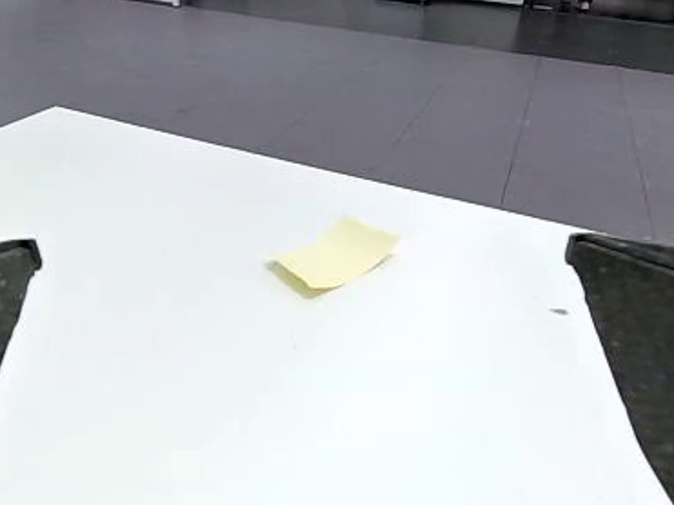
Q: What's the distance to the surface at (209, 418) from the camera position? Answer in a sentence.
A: The z-distance from the camera to the surface at (209, 418) is 29.4 cm.
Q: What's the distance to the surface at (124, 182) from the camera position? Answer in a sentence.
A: The z-distance from the camera to the surface at (124, 182) is 51.3 cm.
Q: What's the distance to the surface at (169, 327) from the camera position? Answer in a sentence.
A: The z-distance from the camera to the surface at (169, 327) is 35.2 cm.
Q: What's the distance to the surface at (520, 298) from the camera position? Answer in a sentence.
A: The z-distance from the camera to the surface at (520, 298) is 40.0 cm.
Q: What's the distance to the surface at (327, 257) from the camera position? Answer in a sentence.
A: The z-distance from the camera to the surface at (327, 257) is 42.6 cm.
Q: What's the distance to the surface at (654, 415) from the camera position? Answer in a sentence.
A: The z-distance from the camera to the surface at (654, 415) is 7.7 cm.
